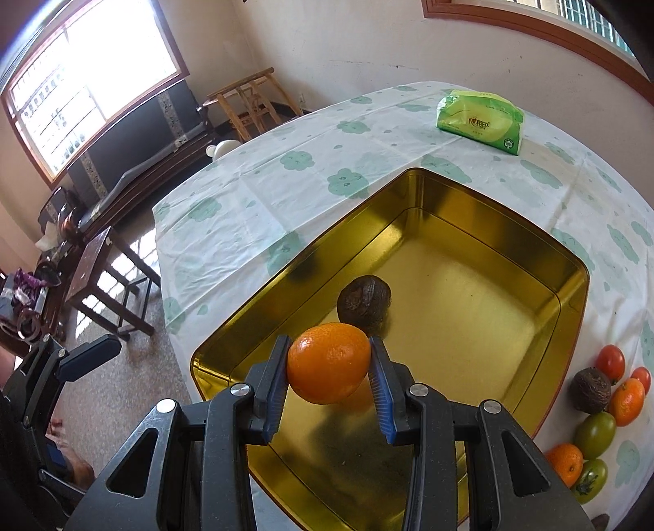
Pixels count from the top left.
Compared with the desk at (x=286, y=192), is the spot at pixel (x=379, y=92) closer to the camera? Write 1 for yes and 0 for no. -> 0
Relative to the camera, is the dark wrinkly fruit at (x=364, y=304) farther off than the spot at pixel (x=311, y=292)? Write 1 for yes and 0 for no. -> 0
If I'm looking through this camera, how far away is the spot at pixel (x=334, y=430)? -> Roughly 14.3 centimeters.
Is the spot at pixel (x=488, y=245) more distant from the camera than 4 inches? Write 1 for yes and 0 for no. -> 1
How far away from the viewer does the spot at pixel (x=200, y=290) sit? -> 23.5 centimeters.
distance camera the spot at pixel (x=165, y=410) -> That's 6.0 centimeters.
